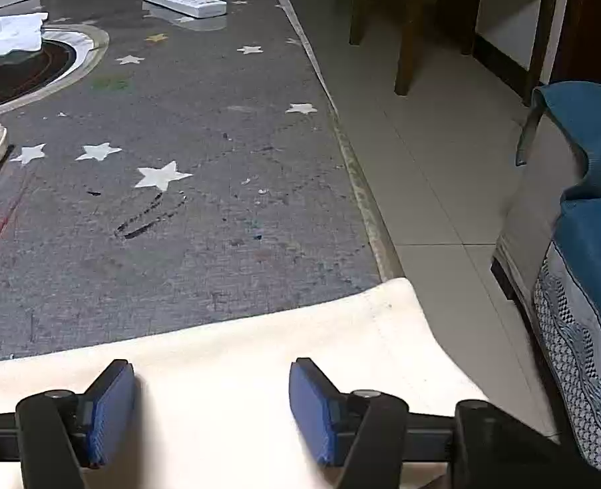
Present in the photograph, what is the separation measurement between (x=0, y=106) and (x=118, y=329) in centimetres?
27.0

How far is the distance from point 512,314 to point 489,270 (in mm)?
160

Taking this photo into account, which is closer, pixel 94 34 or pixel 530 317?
pixel 94 34

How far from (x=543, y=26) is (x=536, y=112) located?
4.743 ft

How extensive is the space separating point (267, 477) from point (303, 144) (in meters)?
0.21

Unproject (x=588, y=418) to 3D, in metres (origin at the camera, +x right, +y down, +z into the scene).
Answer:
(0.528, 0.297, 0.737)

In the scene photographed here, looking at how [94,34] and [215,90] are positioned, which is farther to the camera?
[94,34]

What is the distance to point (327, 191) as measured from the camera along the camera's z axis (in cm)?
26.9

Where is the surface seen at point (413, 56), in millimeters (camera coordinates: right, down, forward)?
(529, -825, 2066)

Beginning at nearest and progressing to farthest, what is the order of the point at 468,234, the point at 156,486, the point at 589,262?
the point at 156,486, the point at 589,262, the point at 468,234

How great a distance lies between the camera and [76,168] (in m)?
0.27

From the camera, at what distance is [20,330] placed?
17.3 centimetres

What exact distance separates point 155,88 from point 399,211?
115.7 cm

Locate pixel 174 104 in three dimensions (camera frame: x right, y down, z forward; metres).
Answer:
(-0.089, -0.102, 0.340)

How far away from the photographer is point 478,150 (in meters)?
1.83

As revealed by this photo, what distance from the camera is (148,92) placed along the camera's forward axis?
35.7 centimetres

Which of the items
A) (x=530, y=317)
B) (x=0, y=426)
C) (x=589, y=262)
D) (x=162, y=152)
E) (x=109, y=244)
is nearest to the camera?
(x=0, y=426)

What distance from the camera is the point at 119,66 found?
40.0cm

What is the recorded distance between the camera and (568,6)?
1.83 m

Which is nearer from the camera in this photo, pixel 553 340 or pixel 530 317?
pixel 553 340

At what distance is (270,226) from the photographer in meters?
0.24

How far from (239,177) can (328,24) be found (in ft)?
10.00

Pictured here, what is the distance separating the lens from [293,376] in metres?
0.13
